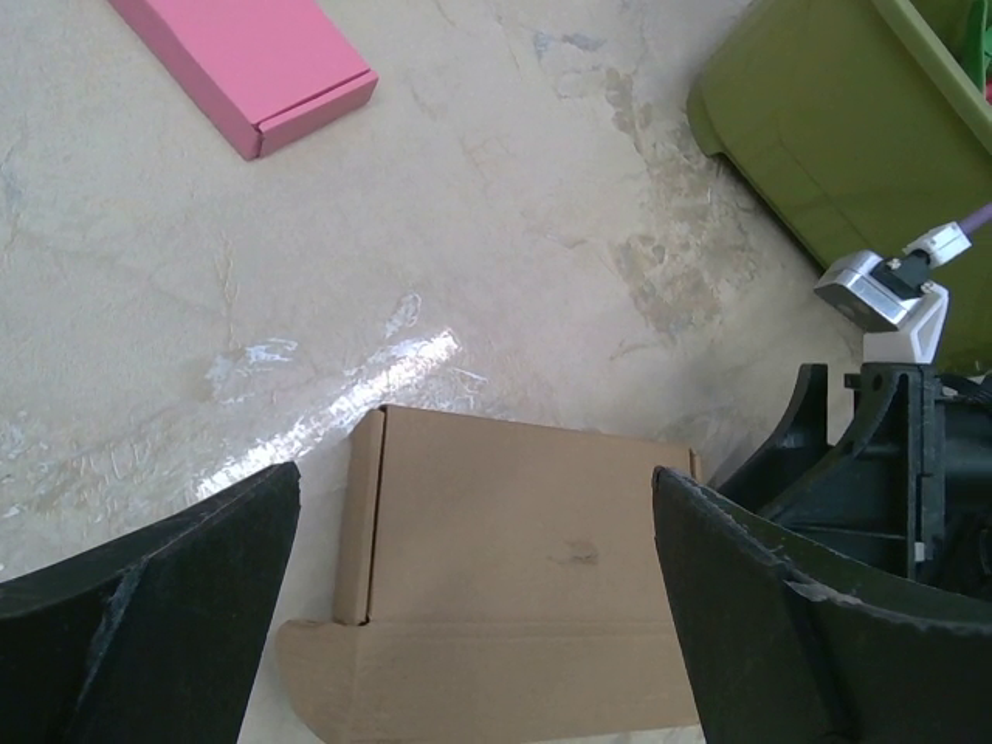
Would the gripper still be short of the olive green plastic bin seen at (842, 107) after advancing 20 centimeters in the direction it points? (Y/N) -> Y
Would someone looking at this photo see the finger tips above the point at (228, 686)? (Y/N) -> Y.
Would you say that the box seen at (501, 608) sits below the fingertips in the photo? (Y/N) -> Y.
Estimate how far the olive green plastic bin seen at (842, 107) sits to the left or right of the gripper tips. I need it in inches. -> Approximately 9.0 inches to the right.
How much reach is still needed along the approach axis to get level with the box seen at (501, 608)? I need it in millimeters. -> Roughly 19 millimeters.
